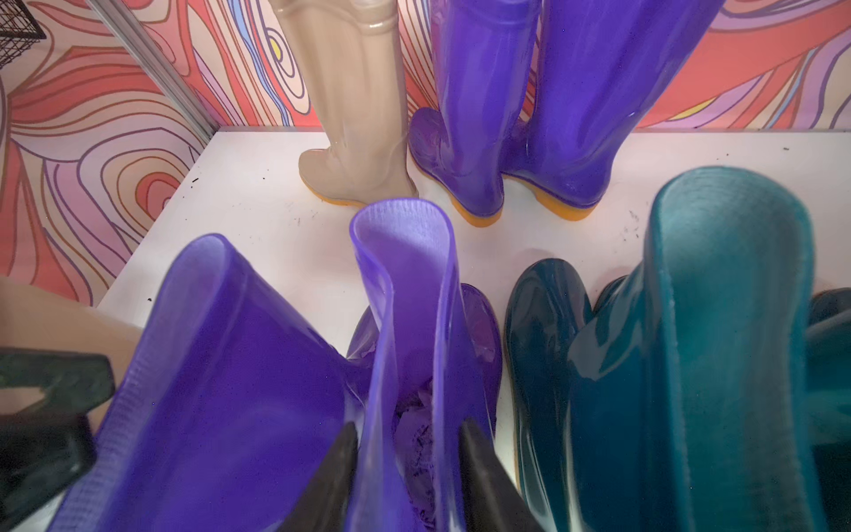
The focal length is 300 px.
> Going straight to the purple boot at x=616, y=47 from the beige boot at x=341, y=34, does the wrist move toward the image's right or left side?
right
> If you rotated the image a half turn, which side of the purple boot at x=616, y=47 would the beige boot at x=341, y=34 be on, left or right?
right
